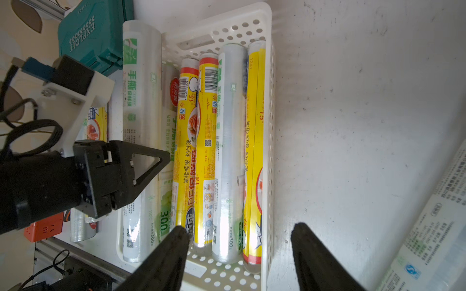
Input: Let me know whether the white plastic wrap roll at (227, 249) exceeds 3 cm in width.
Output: Yep
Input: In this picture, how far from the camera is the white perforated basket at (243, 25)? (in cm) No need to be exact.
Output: 22
